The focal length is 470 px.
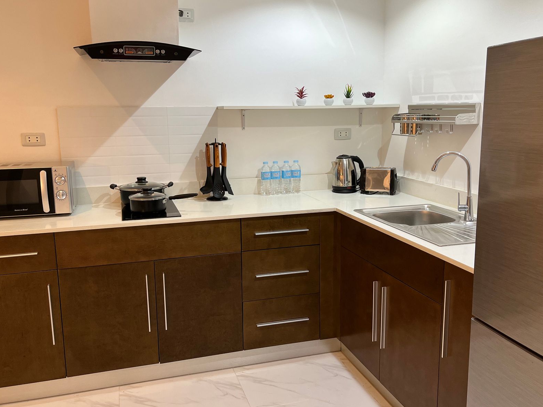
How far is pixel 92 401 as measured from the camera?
7.96ft

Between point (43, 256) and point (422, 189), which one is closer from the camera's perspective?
point (43, 256)

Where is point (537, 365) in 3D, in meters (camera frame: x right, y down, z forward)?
(0.61, 0.37, 1.11)

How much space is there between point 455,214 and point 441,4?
119 cm

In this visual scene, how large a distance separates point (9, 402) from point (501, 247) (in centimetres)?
244

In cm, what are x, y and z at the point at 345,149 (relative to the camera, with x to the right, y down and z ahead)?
(52, -38, 333)

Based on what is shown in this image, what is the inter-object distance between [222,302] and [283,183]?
0.94m

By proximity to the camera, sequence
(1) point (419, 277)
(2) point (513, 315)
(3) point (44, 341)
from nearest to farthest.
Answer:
(2) point (513, 315)
(1) point (419, 277)
(3) point (44, 341)

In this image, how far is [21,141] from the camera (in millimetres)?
2711

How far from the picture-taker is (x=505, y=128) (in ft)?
3.77

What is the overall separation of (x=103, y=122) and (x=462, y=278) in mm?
2160

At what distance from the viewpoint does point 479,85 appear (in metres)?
2.37

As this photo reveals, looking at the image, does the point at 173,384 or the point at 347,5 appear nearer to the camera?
the point at 173,384

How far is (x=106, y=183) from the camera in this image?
288cm

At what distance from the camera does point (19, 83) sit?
8.76 ft

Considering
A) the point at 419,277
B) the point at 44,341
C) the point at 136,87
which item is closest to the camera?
the point at 419,277

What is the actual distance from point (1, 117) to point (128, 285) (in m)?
1.23

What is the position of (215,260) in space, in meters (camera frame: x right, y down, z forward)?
(-0.30, 0.31, 2.56)

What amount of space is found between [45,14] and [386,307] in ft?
7.94

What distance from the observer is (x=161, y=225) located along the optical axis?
2434 millimetres

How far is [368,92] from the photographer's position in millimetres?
3210

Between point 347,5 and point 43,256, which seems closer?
point 43,256

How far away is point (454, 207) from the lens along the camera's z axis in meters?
2.62
